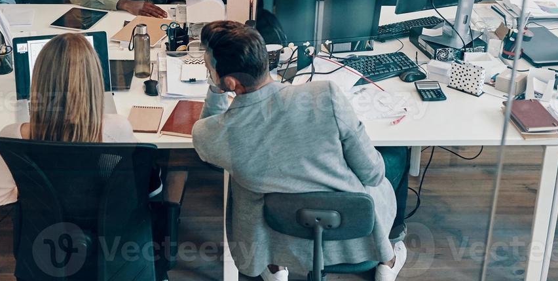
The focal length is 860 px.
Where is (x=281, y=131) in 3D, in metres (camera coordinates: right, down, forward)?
(0.01, -0.02, 2.25)

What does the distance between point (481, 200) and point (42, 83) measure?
1871mm

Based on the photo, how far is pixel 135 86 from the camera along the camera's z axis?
9.85 feet

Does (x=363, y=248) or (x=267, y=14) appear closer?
(x=363, y=248)

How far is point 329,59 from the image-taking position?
10.6 feet

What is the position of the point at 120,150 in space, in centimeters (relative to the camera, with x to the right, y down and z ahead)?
(-40, 2, 217)

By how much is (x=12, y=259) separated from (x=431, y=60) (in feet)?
5.56

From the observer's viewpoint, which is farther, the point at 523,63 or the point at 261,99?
the point at 523,63

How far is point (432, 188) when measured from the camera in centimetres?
352

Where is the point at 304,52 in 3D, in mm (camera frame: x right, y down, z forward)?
(92, -325, 3162)

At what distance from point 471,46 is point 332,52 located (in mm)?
573

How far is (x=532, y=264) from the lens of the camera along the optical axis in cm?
290

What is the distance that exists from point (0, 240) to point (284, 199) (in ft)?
4.51

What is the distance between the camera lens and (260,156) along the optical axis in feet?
7.50

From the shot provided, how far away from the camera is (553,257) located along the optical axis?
3.15 m

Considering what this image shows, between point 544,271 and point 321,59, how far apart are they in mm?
1079

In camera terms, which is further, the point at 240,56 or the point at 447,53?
the point at 447,53

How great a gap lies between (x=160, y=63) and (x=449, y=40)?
1134mm

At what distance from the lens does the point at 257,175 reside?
2.32m

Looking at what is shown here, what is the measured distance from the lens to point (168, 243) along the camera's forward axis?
251 centimetres

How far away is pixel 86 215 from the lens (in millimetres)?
2294
